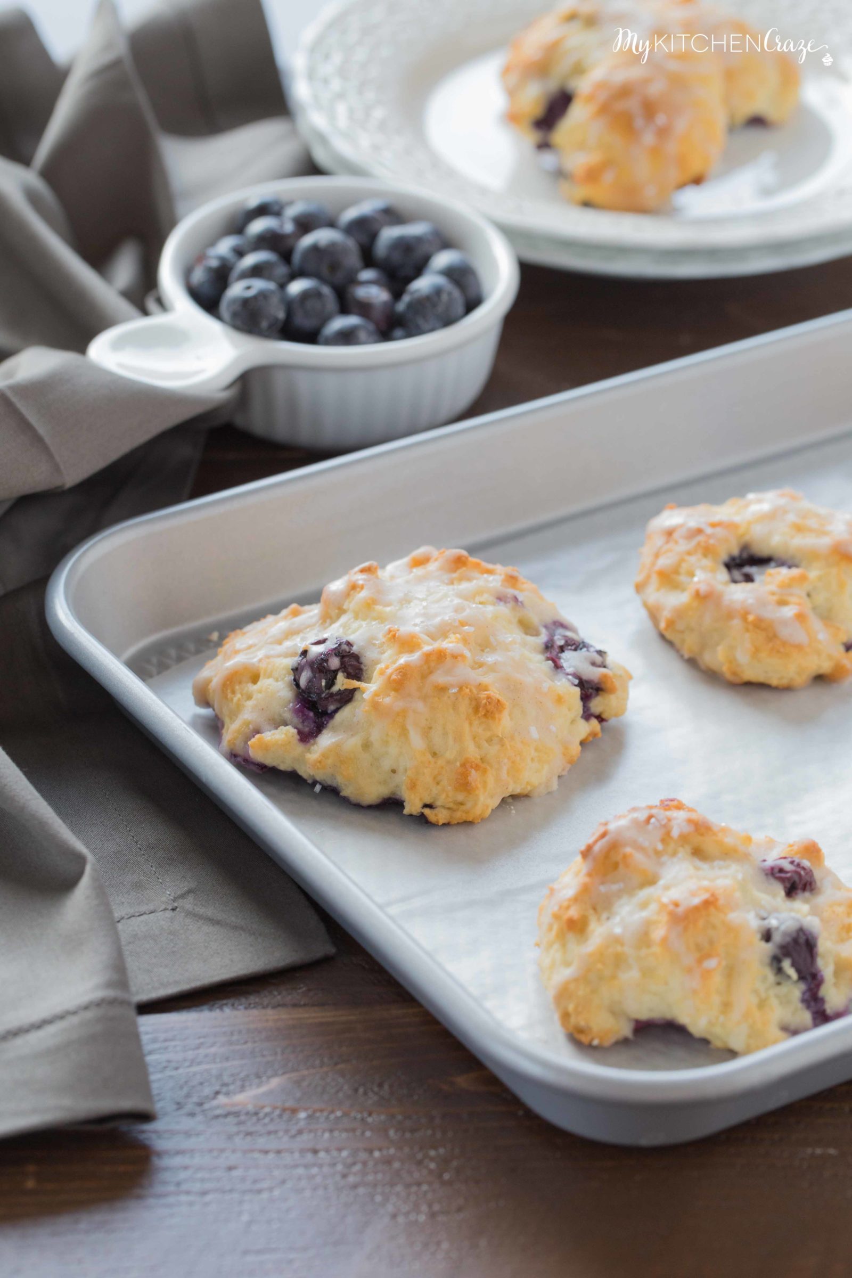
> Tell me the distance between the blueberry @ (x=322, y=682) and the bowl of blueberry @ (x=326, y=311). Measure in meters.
Around 0.120 m, point to point.
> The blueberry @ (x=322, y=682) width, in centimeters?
I'd estimate 1.3 cm.
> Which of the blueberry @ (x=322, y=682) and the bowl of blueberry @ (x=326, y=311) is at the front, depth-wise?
The blueberry sits closer.
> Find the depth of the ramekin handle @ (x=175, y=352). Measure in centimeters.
That's 49.8 cm.
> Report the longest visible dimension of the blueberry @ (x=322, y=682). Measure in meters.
I'd say 0.022 m.
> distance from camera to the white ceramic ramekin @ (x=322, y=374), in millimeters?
The camera is 500 mm from the white ceramic ramekin @ (x=322, y=374).
